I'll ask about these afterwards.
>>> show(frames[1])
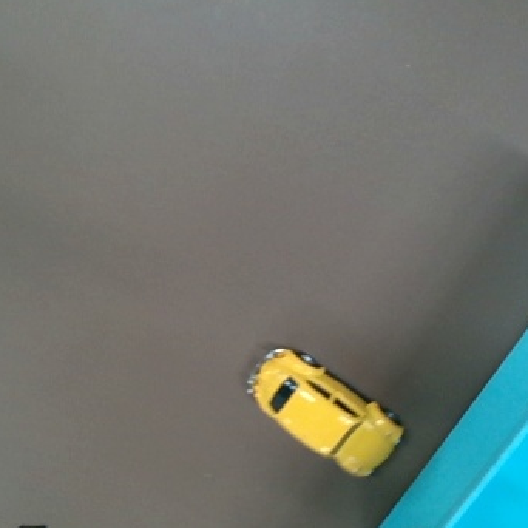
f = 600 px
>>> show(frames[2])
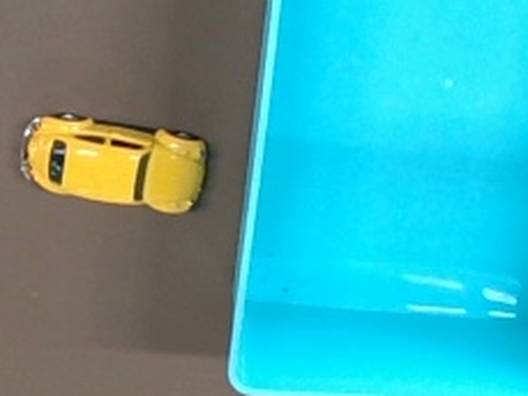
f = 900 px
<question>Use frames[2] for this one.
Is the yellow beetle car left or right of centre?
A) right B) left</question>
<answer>B</answer>
